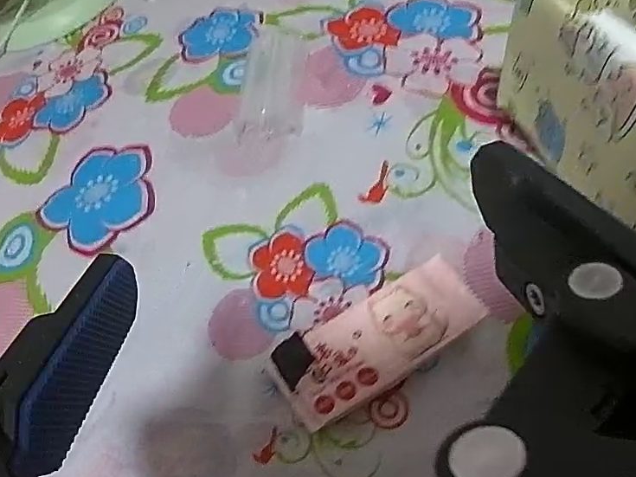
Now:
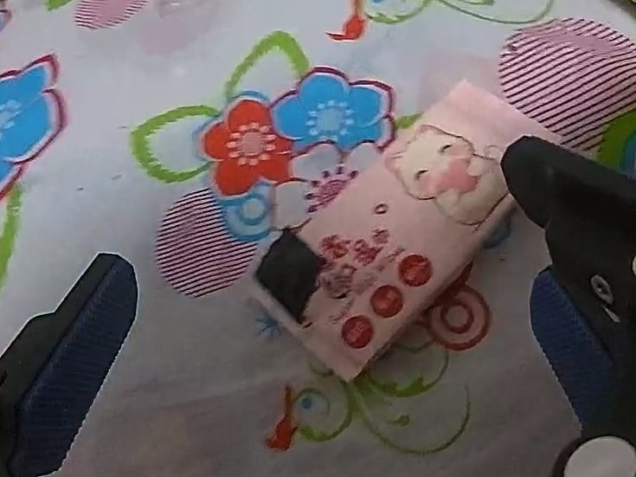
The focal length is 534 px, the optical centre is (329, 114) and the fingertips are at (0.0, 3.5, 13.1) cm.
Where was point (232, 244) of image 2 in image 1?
[260, 331]
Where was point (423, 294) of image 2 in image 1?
[369, 391]
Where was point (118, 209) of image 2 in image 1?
[186, 287]
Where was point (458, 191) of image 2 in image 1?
[408, 334]
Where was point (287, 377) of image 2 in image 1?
[276, 421]
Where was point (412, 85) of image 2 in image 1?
[404, 249]
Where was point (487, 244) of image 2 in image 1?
[418, 370]
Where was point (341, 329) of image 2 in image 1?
[315, 400]
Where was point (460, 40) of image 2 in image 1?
[447, 222]
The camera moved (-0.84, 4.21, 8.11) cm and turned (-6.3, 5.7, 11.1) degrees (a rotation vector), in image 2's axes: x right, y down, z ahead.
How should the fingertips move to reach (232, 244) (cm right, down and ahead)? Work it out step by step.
In image 1: (260, 331)
Lens distortion: too large to triangulate
Depth ≈ 15.8 cm
Right of the camera ≈ -3.0 cm
Down from the camera ≈ 4.0 cm
From the fingertips = (right, down, depth) - fingertips = (-3.0, 4.0, 15.8) - (0.0, 3.5, 13.1) = (-3.0, 0.5, 2.7) cm
Would the fingertips close on that exact spot? no
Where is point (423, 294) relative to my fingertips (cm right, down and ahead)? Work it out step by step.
In image 1: (369, 391)
Lens distortion: too large to triangulate
Depth ≈ 12.6 cm
Right of the camera ≈ 2.3 cm
Down from the camera ≈ 4.5 cm
From the fingertips = (right, down, depth) - fingertips = (2.3, 4.5, 12.6) - (0.0, 3.5, 13.1) = (2.3, 1.0, -0.5) cm
Would the fingertips close on that exact spot? maybe
